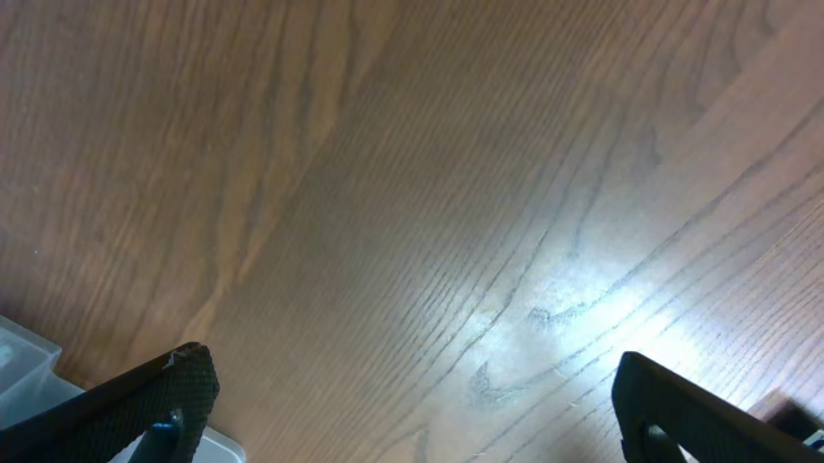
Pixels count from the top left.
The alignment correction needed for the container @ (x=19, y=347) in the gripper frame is 30 centimeters to the left and 14 centimeters down.
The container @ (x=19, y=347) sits 37 centimeters from the gripper's fingertips.
